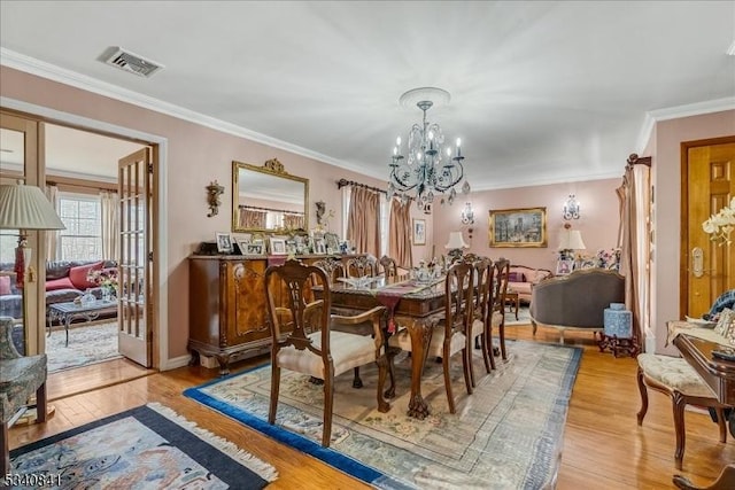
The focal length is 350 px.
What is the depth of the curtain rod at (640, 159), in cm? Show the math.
Edges: (626, 159), (651, 161)
Physical size ≈ 27.5 cm
Apparent size = √((651 − 626)² + (161 − 159)²) = 25 px
Depth = focal length × physical size ÷ apparent size = 350 × 27.5 ÷ 25 = 385.0 cm
